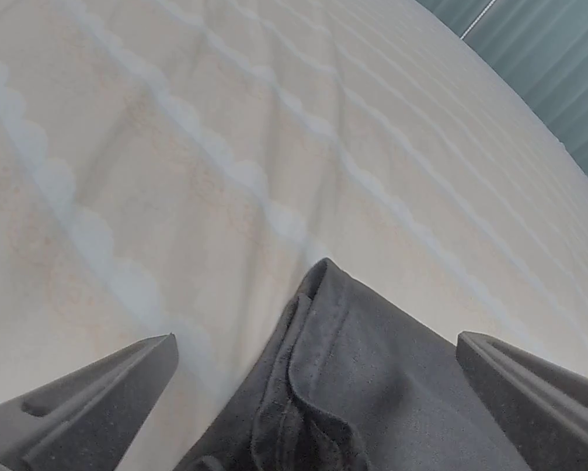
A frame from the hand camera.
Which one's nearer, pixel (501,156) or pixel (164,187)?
pixel (164,187)

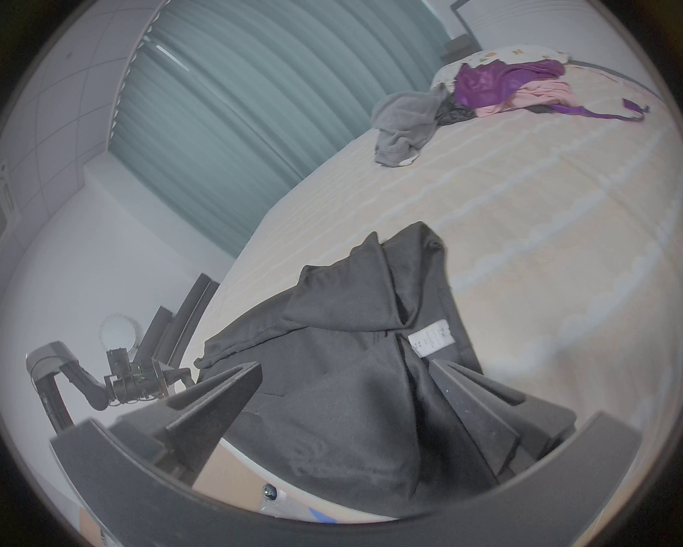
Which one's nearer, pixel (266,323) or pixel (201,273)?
pixel (266,323)

